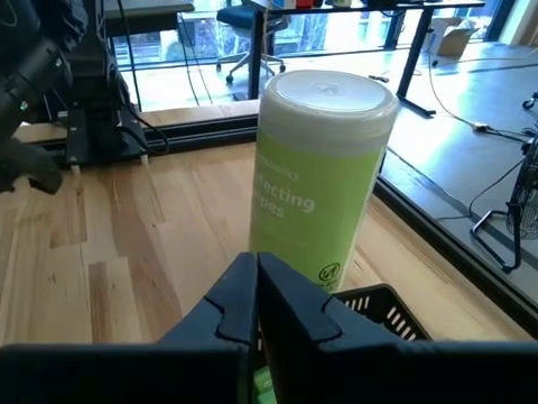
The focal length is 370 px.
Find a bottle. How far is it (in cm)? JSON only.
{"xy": [328, 110], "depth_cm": 25.2}
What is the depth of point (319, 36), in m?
3.622
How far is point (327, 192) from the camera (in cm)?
27.9
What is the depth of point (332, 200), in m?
0.283
